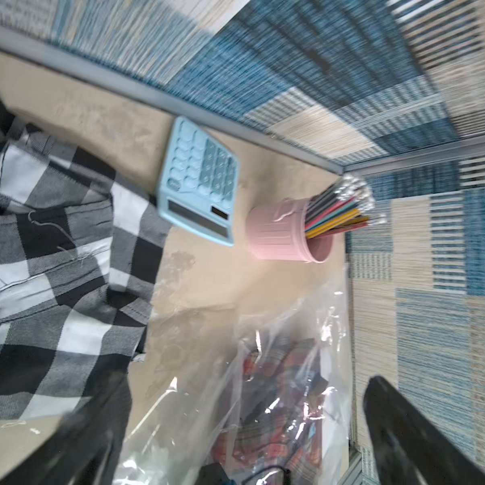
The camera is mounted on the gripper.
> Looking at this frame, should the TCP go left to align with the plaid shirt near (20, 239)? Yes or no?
yes
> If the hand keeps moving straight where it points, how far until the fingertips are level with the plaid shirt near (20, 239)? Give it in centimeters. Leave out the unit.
13.1
